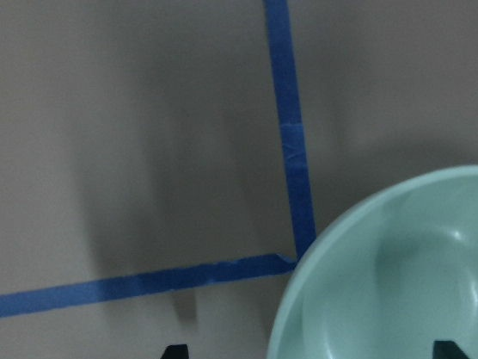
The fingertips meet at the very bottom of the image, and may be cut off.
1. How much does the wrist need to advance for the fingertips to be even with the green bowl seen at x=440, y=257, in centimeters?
1.9 centimeters in the pointing direction.
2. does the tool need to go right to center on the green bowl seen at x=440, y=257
Yes.
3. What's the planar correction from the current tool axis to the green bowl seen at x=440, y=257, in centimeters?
Shift 5.9 centimeters right and 3.4 centimeters up.
